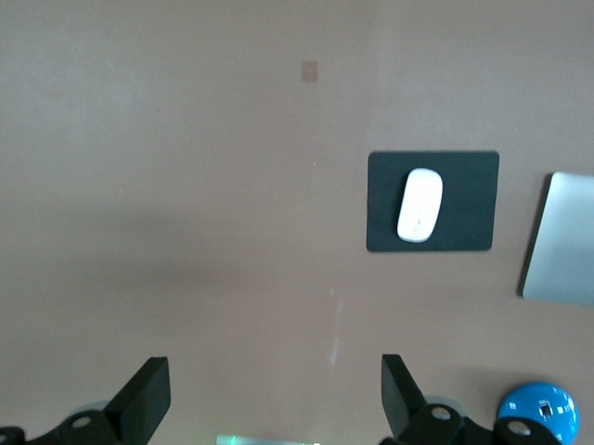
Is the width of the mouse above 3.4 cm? Yes.
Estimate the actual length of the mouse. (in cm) 12 cm.
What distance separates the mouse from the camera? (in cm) 56 cm.
